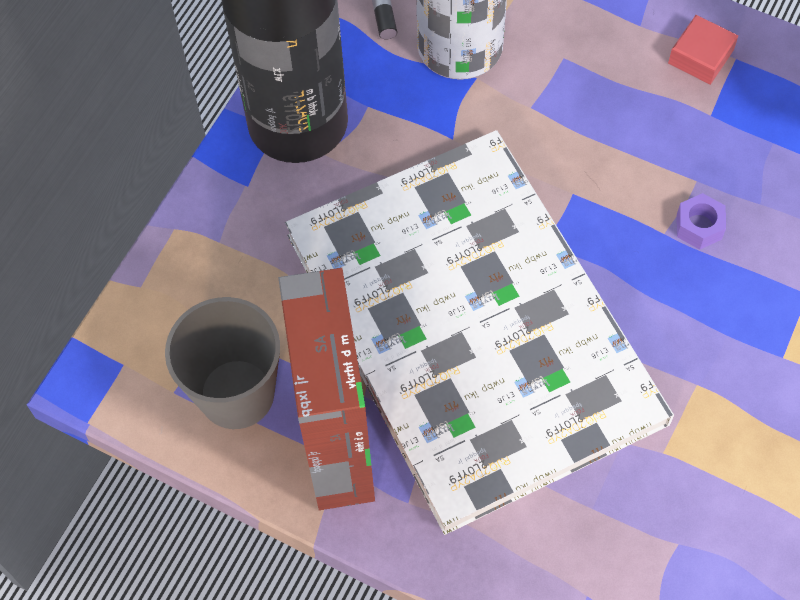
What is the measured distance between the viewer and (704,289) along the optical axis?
1.02 m

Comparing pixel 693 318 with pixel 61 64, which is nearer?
pixel 693 318

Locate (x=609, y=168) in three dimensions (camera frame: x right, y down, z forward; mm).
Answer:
(154, -97, 1062)

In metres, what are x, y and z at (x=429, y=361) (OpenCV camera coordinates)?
(0.020, 0.042, 0.975)

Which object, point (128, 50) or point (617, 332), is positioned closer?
point (617, 332)

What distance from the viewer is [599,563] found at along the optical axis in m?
0.93

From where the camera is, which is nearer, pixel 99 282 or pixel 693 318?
pixel 693 318

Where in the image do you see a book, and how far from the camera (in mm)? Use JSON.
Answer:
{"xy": [479, 331], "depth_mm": 984}

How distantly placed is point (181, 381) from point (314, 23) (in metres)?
0.25

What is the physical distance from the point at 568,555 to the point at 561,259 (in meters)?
0.21

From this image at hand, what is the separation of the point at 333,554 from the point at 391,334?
154 millimetres

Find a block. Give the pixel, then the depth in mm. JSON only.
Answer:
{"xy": [703, 49], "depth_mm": 1081}

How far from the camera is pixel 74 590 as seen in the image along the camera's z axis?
6.223 ft

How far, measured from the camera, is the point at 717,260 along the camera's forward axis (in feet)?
3.37

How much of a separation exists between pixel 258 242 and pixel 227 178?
5.9 cm

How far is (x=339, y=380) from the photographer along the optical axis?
808 millimetres

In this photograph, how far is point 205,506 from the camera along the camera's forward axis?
1.94 meters

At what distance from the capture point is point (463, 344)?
0.98 metres

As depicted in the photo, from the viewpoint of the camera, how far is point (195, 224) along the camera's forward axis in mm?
1048
